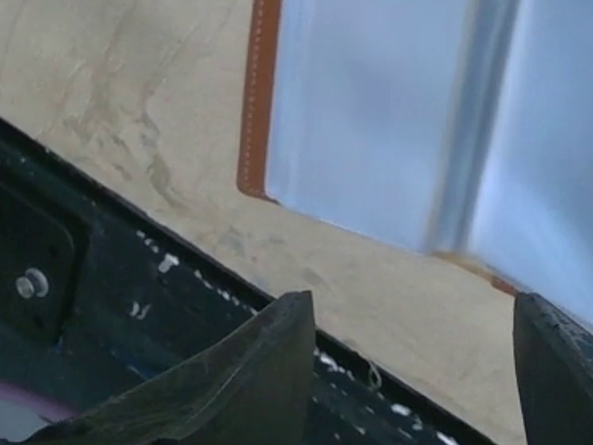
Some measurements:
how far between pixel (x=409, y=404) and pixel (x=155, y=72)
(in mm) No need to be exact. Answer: 157
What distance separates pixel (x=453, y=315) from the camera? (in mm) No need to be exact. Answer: 238
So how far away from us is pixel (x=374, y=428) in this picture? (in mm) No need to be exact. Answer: 269
